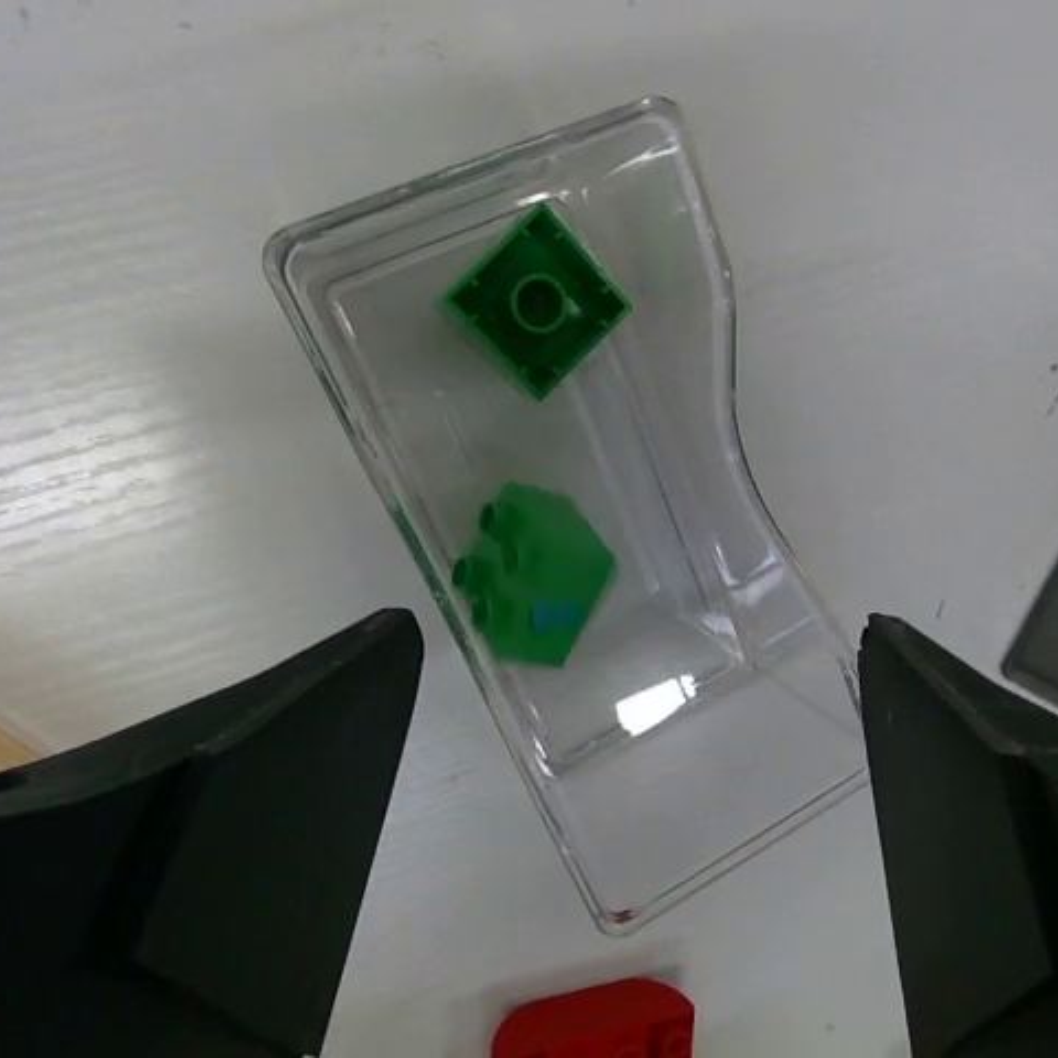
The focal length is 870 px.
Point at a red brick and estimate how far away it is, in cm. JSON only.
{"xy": [596, 1028], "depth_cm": 25.8}
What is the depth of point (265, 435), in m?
0.203
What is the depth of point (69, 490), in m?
0.191
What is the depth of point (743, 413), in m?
0.249
